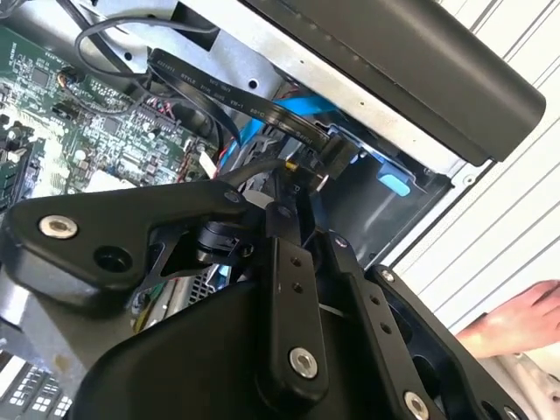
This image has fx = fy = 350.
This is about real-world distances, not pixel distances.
Straight-line distance, the spot at (234, 28) to the spot at (125, 226): 8.1 cm.
Straight-line distance, the spot at (486, 150) to the spot at (220, 385): 13.6 cm.
Straight-line distance, the spot at (337, 66) to the spot at (288, 216): 5.8 cm.
